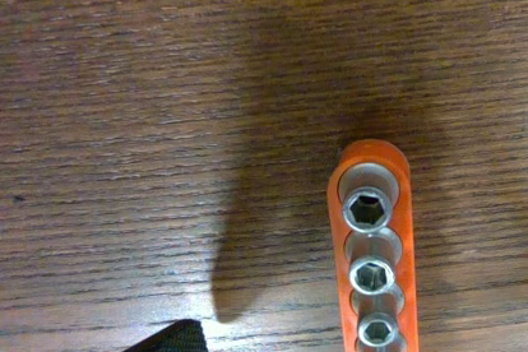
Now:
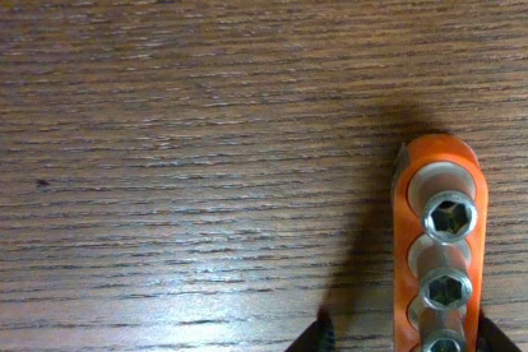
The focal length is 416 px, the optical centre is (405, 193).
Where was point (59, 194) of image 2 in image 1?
[34, 208]
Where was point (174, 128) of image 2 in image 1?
[134, 144]
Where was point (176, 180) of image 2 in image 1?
[139, 191]
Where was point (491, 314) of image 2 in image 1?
[436, 303]
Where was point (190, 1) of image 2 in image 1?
[141, 32]
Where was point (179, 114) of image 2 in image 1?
[138, 131]
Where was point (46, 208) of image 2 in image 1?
[23, 221]
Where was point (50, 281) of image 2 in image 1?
[30, 289]
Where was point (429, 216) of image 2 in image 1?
[348, 210]
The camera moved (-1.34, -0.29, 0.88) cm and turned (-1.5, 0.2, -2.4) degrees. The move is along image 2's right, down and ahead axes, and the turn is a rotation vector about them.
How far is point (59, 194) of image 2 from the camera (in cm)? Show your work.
Same point in image 1: (34, 208)
Lens distortion: too large to triangulate
Depth by eye ~ 8.2 cm
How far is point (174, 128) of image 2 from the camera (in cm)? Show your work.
Same point in image 1: (134, 144)
Lens distortion: small
Without the rotation = (134, 144) rotated by (1.5, -0.2, 2.4) degrees = (133, 121)
Shift in x = 133 - 174 = -41 px
Pixels from centre = 133 - 405 = -272 px
Depth = (focal length * move right - pixels from centre * move ahead) / shift = (416 * (-1.34) - (-272) * 0.88) / (-41) = (-557.44 - (-239.36)) / (-41) = -318.08 / (-41) = 7.8 cm
